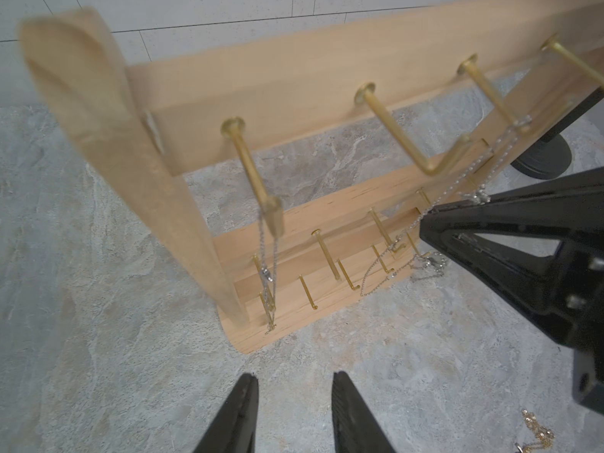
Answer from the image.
**Compute the distance along the gripper's forward axis from the finger tips to the top bar at pixel (336,73). Report lengths in mm. Answer in a sentence.**
Along the gripper's pointing direction, the top bar at pixel (336,73) lies ahead of the fingertips by 13 millimetres.

**Must the end effector translate rightward to align with the top bar at pixel (336,73)?**
yep

**Looking through the gripper camera, what's the vertical distance between the gripper's aim line and the top bar at pixel (336,73) in mm? Answer in a sentence.**
For the arm to point straight at the top bar at pixel (336,73), its up/down shift in the gripper's own frame is 92 millimetres up.

